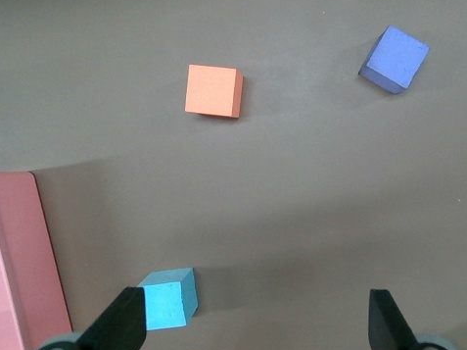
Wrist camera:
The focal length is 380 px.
Query: Taking x to grow rightward, would the offset dx = x_object - x_centre for the blue block at <396, 57> be positive or negative?
A. negative
B. positive
Result: B.
Query: Where would you grab the blue block at <396, 57>, its right or left side, to pull it in toward the middle of the image?
A. right
B. left
Result: B.
